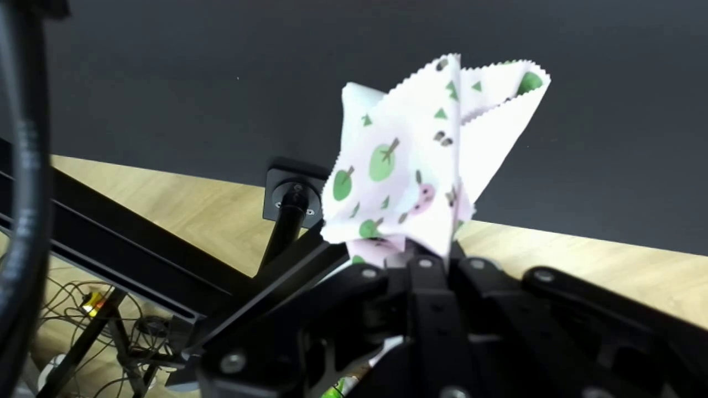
Compute the depth of the white cloth near (x=390, y=166) in camera coordinates. Report lengths in cm.
=> 16 cm
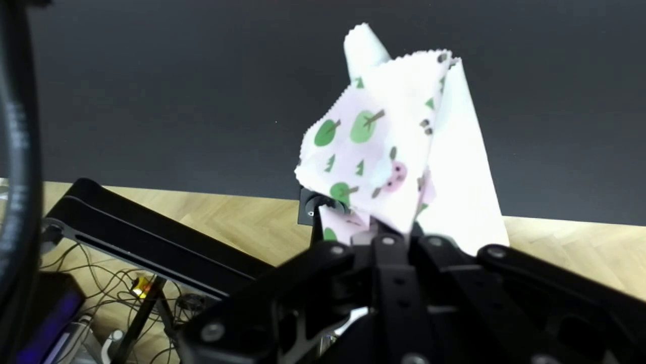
Compute the depth of the cloth near (x=383, y=137) in camera coordinates. Report lengths in cm.
=> 15 cm
